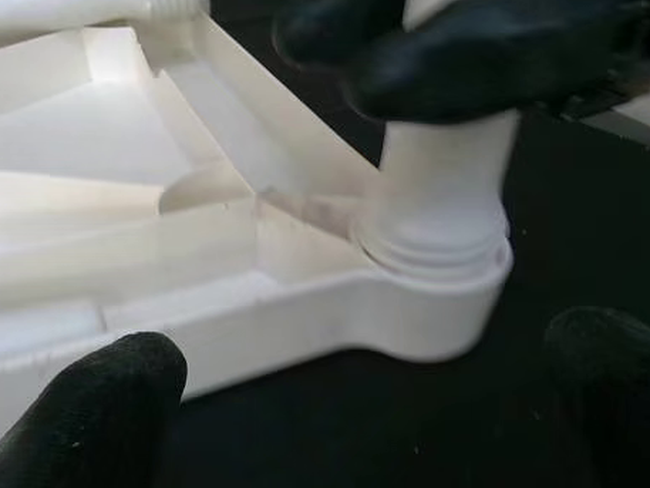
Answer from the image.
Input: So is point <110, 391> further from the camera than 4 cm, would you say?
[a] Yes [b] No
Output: [a] Yes
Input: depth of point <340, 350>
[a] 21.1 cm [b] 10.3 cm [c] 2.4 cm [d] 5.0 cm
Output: [a] 21.1 cm
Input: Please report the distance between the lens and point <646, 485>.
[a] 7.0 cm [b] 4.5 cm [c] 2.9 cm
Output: [a] 7.0 cm
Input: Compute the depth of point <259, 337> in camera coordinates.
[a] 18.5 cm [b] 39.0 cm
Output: [a] 18.5 cm
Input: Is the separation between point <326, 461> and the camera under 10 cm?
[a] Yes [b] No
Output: [b] No
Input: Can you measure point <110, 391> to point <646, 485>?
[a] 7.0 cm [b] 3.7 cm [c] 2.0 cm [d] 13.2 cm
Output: [a] 7.0 cm
